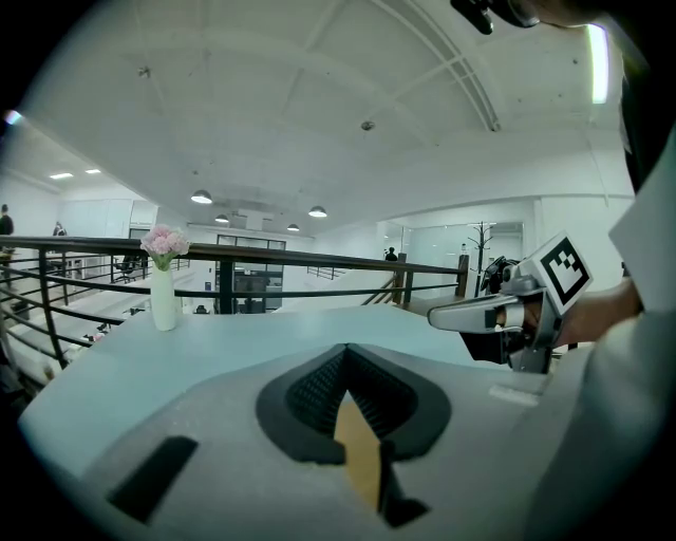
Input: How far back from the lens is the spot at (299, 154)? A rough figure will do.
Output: Estimated at 342 cm.
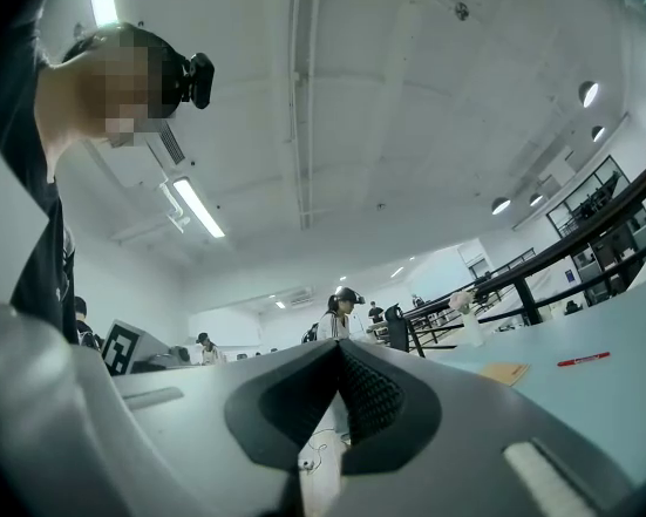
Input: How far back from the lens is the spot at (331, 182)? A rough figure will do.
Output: Estimated at 335 cm.
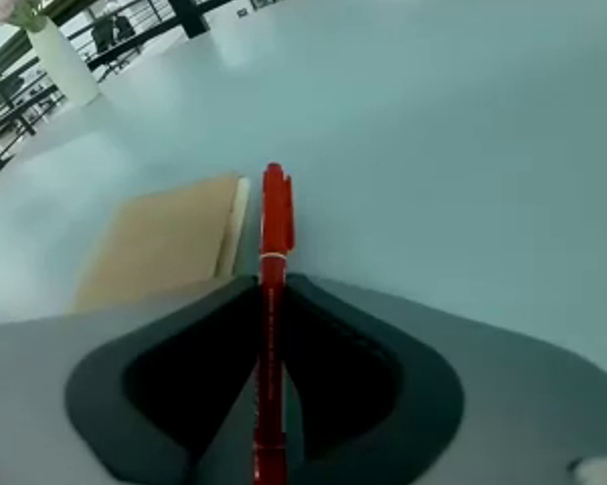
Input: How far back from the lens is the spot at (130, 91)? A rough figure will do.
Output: Estimated at 42 cm.
